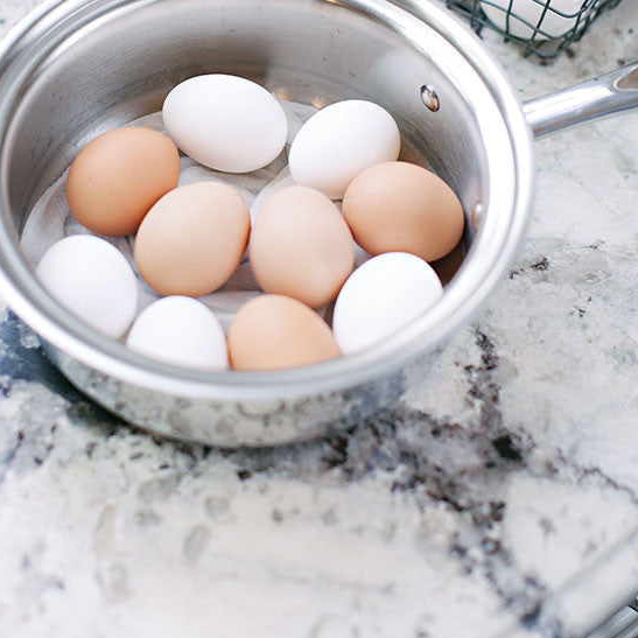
From the viewpoint of this photo, the white egg at column 225, row 123 is 0.773 m away.
Of the saucepan rim at column 195, row 381 and the brown egg at column 404, row 211, the one with the larger depth is the brown egg.
The estimated depth of the spot at column 279, row 49 from the camera is 0.810 m.
The depth of the spot at column 53, row 399 is 0.730 m.
In this image, the depth of the spot at column 511, row 167 is roughly 0.700 m.
